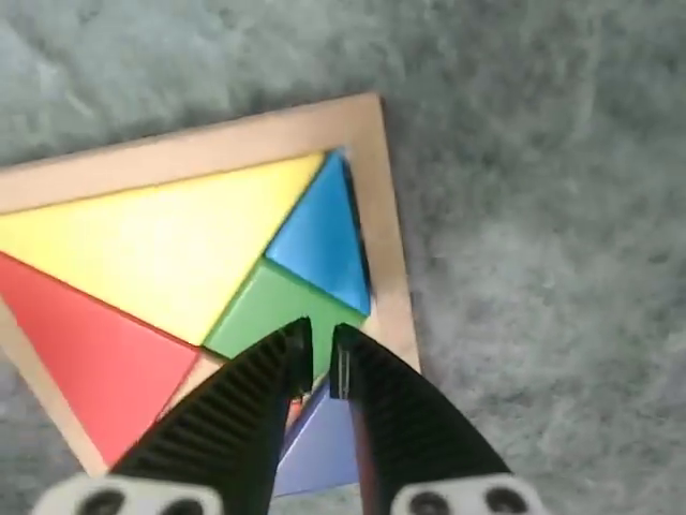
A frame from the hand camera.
At which pixel can you see a can, and how far away, in inches? Format: JSON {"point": null, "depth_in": null}
Can you see a green square? Format: JSON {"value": true}
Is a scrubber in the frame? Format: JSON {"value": false}
Need to know if the blue triangle near (323, 237) is further from the camera than the surface at (263, 438). Format: JSON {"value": true}
